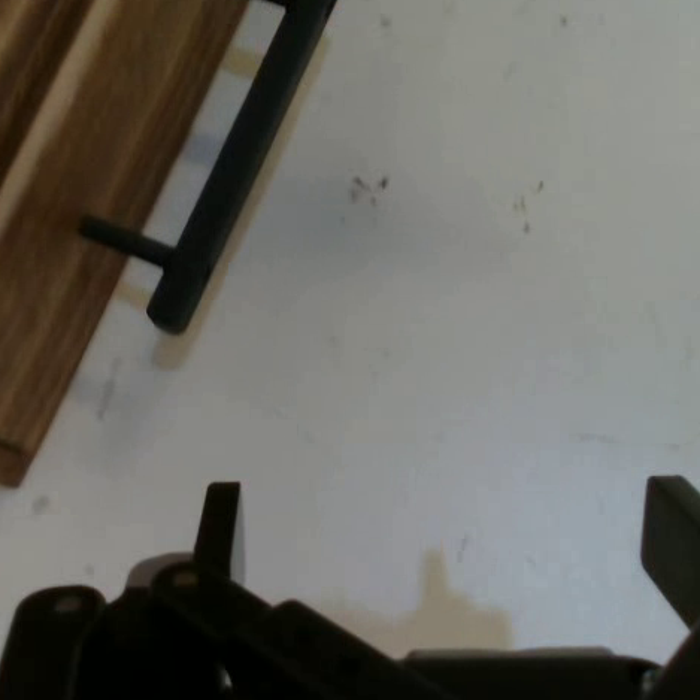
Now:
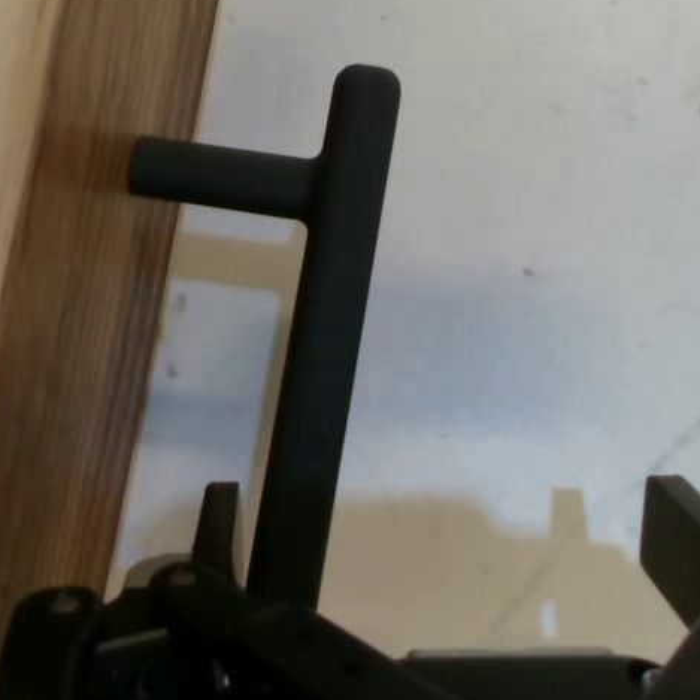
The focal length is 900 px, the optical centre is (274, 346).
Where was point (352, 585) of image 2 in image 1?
[626, 376]
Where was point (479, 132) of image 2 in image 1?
out of view
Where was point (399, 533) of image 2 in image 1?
[662, 351]
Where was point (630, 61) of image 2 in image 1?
out of view
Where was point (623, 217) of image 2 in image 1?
out of view
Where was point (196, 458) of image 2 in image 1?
[535, 282]
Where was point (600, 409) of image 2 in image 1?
out of view
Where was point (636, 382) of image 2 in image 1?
out of view
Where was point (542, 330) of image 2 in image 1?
out of view
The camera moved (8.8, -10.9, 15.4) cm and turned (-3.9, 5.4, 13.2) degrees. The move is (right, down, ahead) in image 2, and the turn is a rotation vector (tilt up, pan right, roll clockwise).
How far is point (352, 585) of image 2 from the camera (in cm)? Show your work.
Same point in image 1: (626, 376)
Lens distortion: small
Without the rotation = (626, 376) rotated by (3.9, -5.4, -13.2) degrees = (524, 246)
Parallax in y = 246 - 585 = -339 px
Pixels from centre = 246 - 346 = -100 px
Depth = (focal length · move down - pixels from centre · move ahead) / parallax = (900 · (-10.9) - (-100) · 15.4) / (-339) = (-9810 - (-1540)) / (-339) = -8270 / (-339) = 24.4 cm
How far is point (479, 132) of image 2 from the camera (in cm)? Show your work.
Same point in image 1: out of view, so can't triangulate
Estimated depth ≈ 26.1 cm
